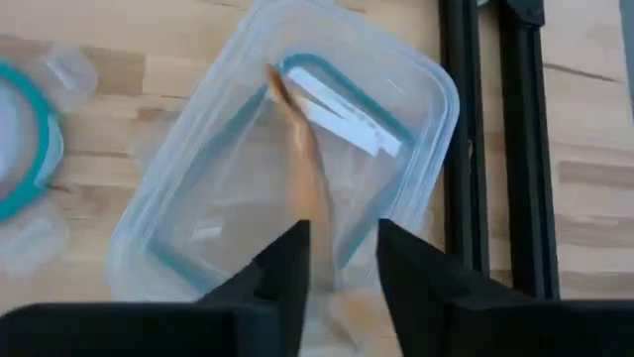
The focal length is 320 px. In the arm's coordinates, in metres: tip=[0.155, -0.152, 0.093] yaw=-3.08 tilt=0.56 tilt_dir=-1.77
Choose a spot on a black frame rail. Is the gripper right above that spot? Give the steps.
Black frame rail: at (466, 129)
Where the gripper would land: (307, 235)
Gap right in the picture ≈ 0.113 m
Gap up in the picture ≈ 0.075 m
Picture right, in the arm's axes = (cos(yaw), sin(yaw)) = (cos(-3.08), sin(-3.08)) = (-0.998, -0.062)
Picture up, in the arm's axes = (-sin(yaw), cos(yaw)) = (0.062, -0.998)
Move = gap right × picture right + gap up × picture up = 0.113 × (-0.998, -0.062) + 0.075 × (0.062, -0.998) = (-0.108, -0.082) m
Target = tip + move = (0.155, -0.152) + (-0.108, -0.082) = (0.047, -0.234) m
Length of the move = √((-0.108)² + (-0.082)²) = 0.136 m
Lined up (within 0.02 m)? 0.136 ≥ 0.02, so no
